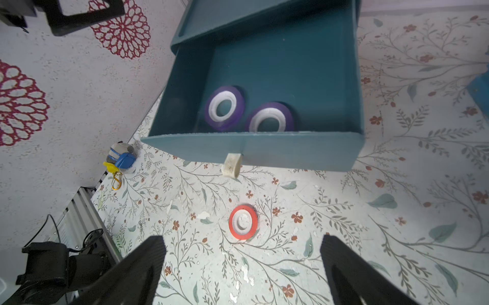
What three-part shift, in the hand's frame, reaches the purple tape roll at column 228, row 92, in meters? Format: JSON Positive means right and down and forward.

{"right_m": -0.019, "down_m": -0.053, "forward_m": 0.151}

